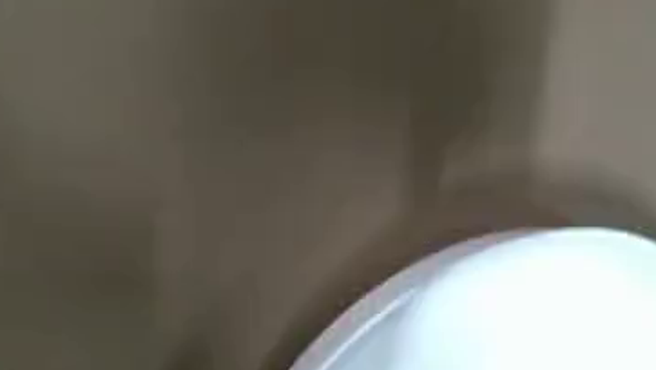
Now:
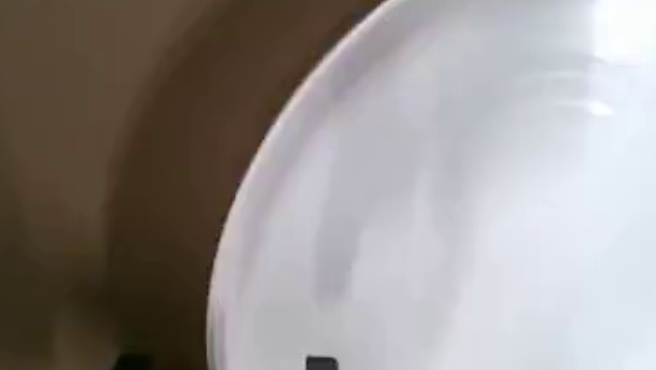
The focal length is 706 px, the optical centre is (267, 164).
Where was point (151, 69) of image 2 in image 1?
[173, 346]
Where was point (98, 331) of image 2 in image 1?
out of view
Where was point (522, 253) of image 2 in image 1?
out of view
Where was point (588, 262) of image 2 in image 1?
out of view
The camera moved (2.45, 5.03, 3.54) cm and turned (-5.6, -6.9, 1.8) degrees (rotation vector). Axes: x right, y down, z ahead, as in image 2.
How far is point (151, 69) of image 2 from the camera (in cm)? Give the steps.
In image 1: (173, 346)
Lens distortion: small
Without the rotation = (173, 346) rotated by (5.6, 6.9, -1.8) degrees = (264, 274)
Disparity in y = 274 - 69 = 205 px
Pixels from centre = 274 - 164 = 110 px
Depth = (focal length * move down - pixels from centre * move ahead) / disparity = (706 * 5.03 - 110 * 3.54) / 205 = (3551.18 - 389.4) / 205 = 3161.78 / 205 = 15.4 cm
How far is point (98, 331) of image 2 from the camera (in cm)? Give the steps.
In image 1: out of view, so can't triangulate
Depth by eye ~ 17.2 cm
